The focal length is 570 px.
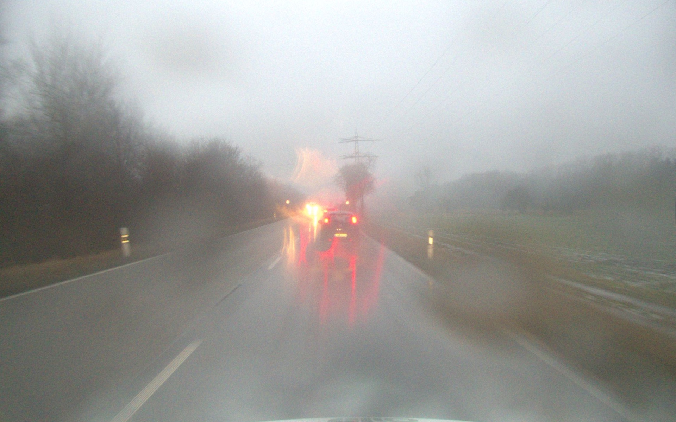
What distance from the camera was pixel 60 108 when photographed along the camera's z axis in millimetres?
21073

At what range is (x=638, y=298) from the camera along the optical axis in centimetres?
1757

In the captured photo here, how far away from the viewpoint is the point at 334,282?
22635mm

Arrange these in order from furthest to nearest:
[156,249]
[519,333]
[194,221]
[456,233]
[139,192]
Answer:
[194,221] → [139,192] → [156,249] → [456,233] → [519,333]

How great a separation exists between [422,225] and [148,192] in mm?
17832

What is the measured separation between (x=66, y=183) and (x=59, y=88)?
11.6 ft

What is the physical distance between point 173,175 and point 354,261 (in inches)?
702

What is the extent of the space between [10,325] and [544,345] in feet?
22.1

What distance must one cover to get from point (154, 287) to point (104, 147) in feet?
47.1

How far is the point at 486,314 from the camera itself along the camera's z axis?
859 cm

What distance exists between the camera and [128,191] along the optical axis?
1121 inches

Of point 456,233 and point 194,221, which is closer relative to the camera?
point 456,233

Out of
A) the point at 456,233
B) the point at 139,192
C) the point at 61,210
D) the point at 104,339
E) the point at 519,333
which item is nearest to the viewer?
the point at 104,339

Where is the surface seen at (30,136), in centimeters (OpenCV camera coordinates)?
(-1107, -239, 2014)

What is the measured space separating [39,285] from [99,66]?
13.6 meters

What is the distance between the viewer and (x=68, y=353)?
5.96 m

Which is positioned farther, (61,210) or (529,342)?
(61,210)

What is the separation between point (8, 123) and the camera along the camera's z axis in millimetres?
19132

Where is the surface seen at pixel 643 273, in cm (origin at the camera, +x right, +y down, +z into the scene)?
(1287, 269, 2444)

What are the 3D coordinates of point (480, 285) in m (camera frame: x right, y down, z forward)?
(2.85, 1.55, 11.80)

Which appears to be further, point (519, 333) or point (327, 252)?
point (327, 252)

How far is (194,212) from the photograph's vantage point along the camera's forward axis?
139ft

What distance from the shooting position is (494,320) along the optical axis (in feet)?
26.5
